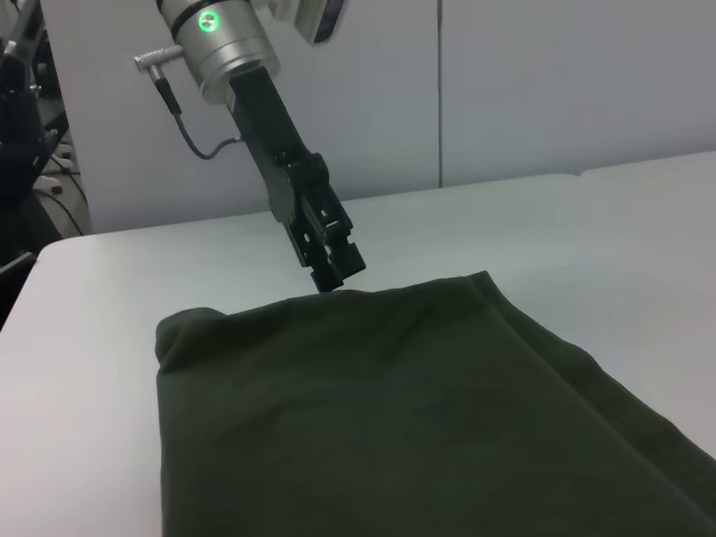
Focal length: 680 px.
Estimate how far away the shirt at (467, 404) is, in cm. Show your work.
True span ≈ 28.2 cm
Edge pixels: (158, 404), (644, 404)
Apparent span = 644 - 158 = 486 px
Depth = focal length * true span / apparent span = 680 * 28.2 / 486 = 39.5 cm
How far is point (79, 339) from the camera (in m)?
0.505
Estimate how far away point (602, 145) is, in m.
0.850
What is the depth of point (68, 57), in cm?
67.4
